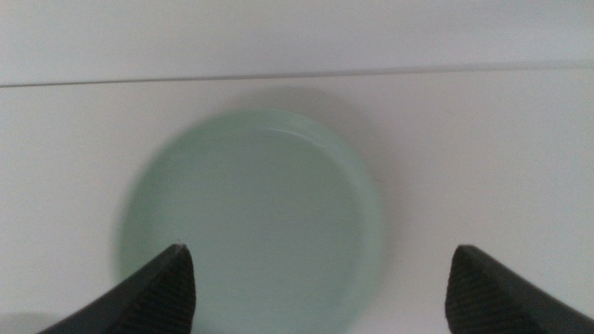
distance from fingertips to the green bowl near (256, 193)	19.2 cm
